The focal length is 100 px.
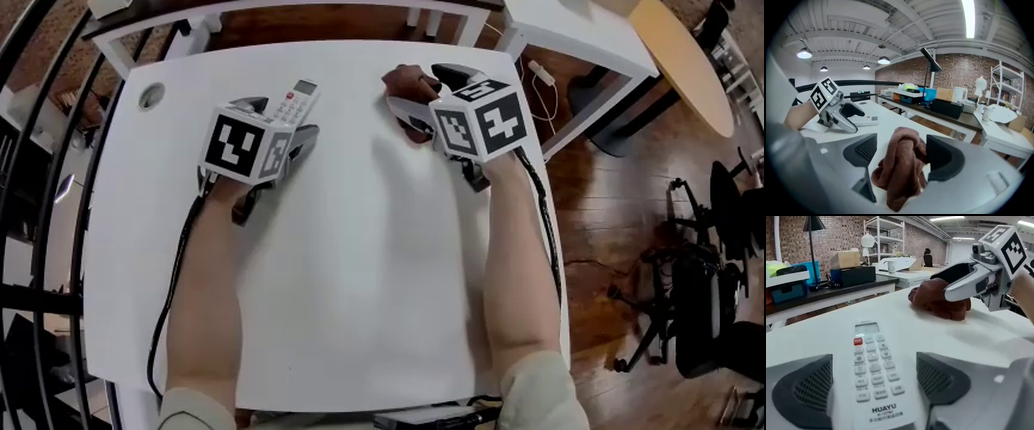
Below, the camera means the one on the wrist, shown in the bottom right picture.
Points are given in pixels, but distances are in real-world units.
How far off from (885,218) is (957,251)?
187.82 inches

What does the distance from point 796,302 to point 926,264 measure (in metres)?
3.266

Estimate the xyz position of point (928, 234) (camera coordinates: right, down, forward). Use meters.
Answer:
(1.646, -4.089, 3.768)

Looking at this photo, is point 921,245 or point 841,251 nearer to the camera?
point 841,251

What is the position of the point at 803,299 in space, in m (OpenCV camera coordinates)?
(-0.355, -0.078, 0.253)

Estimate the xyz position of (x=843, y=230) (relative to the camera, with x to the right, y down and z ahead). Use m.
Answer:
(-1.199, -2.155, 1.460)

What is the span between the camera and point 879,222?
5.316ft

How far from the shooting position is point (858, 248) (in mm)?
1966

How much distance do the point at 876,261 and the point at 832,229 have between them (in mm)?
1419

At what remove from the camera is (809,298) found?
26.7 cm

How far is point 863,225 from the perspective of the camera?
166.7cm

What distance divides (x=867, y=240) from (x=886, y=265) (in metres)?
0.315

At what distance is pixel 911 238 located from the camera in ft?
10.336

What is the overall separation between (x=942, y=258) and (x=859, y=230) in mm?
5648

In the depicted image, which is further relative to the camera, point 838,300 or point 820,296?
point 838,300

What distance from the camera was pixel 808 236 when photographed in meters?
1.016

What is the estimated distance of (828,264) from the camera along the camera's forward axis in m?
1.631

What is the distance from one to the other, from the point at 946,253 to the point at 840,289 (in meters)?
7.267

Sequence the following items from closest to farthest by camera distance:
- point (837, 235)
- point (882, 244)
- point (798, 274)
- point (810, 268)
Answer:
1. point (798, 274)
2. point (810, 268)
3. point (837, 235)
4. point (882, 244)

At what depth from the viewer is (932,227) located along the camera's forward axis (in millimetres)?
3236

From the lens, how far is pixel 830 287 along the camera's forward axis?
37.2cm

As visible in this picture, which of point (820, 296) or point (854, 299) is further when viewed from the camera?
point (854, 299)

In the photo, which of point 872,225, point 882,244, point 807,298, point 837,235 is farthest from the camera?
point 882,244
